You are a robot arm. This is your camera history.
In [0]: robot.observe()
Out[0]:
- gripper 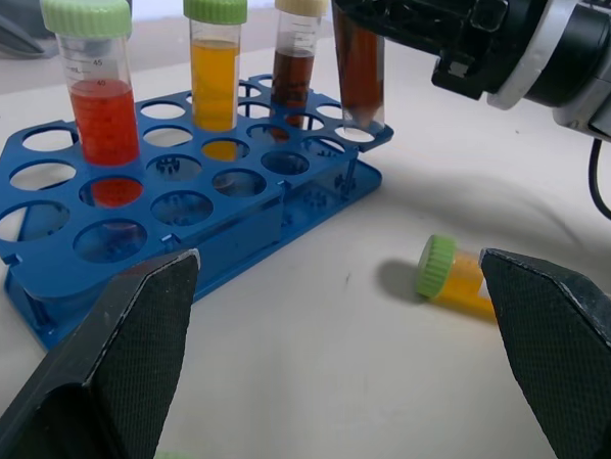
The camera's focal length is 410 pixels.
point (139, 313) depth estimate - 69 millimeters
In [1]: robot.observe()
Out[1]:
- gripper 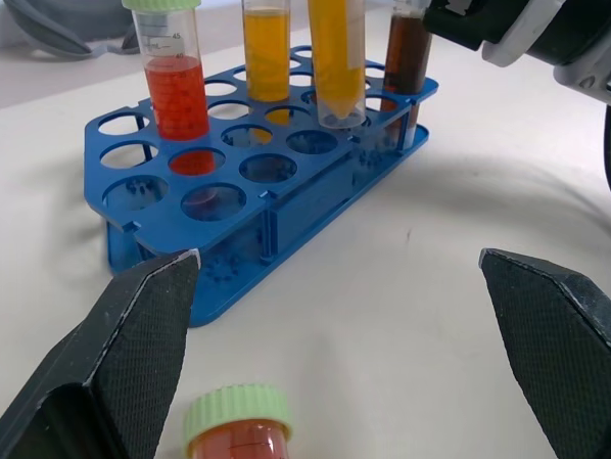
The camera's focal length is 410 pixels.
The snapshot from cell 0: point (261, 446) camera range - 150 millimeters
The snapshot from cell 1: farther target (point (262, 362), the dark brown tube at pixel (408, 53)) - the dark brown tube at pixel (408, 53)
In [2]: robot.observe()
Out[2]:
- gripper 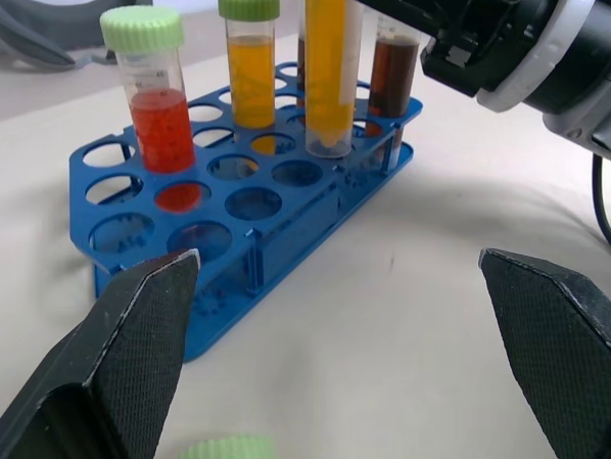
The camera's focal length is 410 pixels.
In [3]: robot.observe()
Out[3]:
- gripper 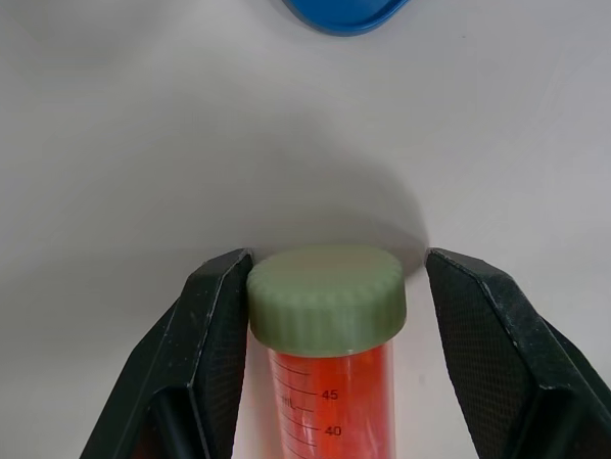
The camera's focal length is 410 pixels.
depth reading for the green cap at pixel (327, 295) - 81 millimeters
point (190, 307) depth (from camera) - 73 millimeters
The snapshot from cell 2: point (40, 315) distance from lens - 198 millimeters
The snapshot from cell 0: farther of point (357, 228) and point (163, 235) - point (357, 228)
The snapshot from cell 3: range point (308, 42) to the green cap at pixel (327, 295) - 59 millimeters
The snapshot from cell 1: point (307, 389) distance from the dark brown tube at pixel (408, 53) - 214 millimeters
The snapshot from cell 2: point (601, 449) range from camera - 62 millimeters
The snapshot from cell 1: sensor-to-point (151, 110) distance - 246 millimeters
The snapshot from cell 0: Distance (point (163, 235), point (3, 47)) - 403 millimeters
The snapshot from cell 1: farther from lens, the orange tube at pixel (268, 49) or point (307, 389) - the orange tube at pixel (268, 49)
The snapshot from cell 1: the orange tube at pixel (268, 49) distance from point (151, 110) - 80 millimeters
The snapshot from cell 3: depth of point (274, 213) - 102 millimeters
